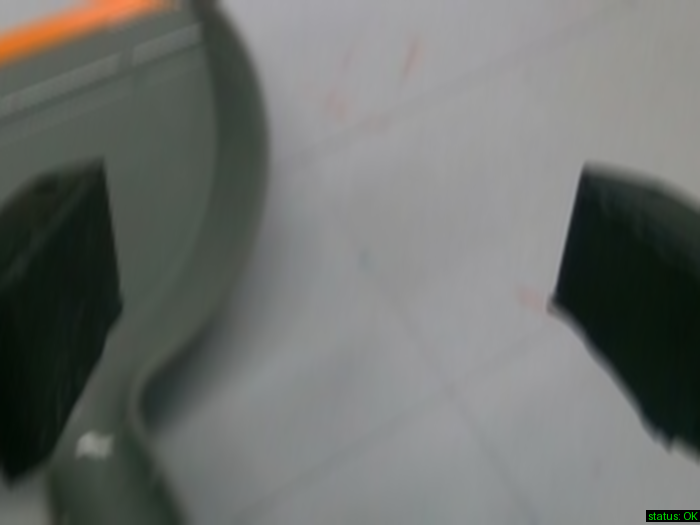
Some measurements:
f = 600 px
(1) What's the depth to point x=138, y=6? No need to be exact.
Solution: Approx. 220 mm.
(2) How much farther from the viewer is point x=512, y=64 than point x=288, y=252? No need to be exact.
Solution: Approx. 37 mm.
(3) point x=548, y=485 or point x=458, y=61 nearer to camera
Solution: Point x=548, y=485.
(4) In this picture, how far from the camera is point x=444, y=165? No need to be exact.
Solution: Approx. 210 mm.
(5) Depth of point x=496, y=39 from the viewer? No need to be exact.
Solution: Approx. 233 mm.
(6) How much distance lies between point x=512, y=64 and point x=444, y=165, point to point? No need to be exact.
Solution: Approx. 54 mm.
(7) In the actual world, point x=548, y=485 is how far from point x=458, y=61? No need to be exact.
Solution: Approx. 150 mm.
